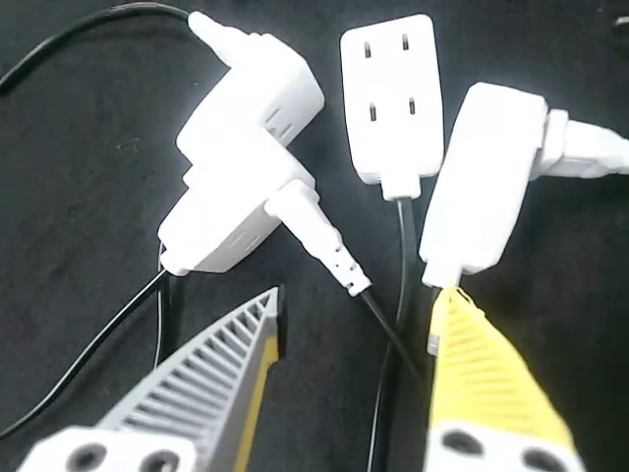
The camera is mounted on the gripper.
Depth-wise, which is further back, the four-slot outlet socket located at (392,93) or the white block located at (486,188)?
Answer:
The four-slot outlet socket is the more distant one.
